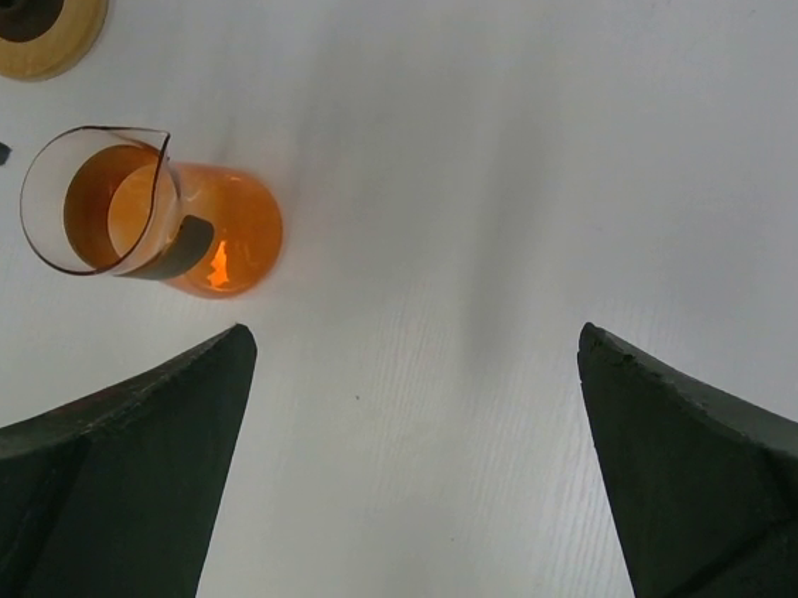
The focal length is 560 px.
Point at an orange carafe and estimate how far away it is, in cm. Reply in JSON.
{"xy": [111, 208], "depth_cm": 28.2}
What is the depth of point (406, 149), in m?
0.369
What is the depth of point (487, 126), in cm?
36.2
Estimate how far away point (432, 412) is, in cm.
35.3
